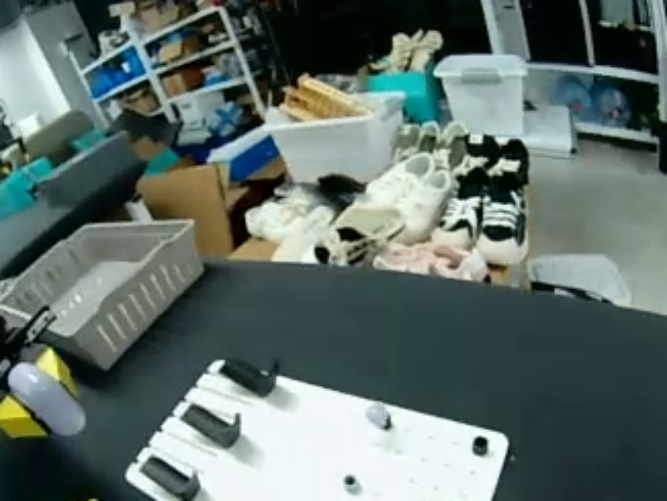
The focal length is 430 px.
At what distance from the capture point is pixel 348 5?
135.83 inches

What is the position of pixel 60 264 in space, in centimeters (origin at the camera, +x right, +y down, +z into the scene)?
(-51.0, 0.5, 70.2)

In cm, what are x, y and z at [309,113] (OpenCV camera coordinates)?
(-6.7, -47.6, 143.8)

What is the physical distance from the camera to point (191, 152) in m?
3.548

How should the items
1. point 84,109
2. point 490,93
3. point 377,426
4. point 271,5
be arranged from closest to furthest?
point 377,426 < point 490,93 < point 271,5 < point 84,109

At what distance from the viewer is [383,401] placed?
0.350 metres

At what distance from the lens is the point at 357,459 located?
0.300 meters

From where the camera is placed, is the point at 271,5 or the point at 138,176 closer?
the point at 138,176

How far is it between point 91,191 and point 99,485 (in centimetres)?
127.4

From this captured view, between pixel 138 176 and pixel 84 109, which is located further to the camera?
pixel 84 109

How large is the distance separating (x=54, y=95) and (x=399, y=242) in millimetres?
4940

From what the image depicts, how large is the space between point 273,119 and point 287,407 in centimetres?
118.7

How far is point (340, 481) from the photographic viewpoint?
0.286 m

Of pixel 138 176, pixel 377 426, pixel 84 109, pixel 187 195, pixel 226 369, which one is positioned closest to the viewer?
pixel 377 426

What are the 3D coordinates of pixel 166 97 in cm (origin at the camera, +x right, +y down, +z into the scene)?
(-156.7, -160.8, 391.3)

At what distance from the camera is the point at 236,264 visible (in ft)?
2.015

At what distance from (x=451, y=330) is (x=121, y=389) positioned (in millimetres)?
371

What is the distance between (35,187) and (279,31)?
2.537 m

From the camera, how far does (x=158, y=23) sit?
11.173 feet

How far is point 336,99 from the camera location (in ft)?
4.523

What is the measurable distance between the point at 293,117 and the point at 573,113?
2.223 metres

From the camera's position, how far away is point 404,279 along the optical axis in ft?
1.616

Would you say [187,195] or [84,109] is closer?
[187,195]
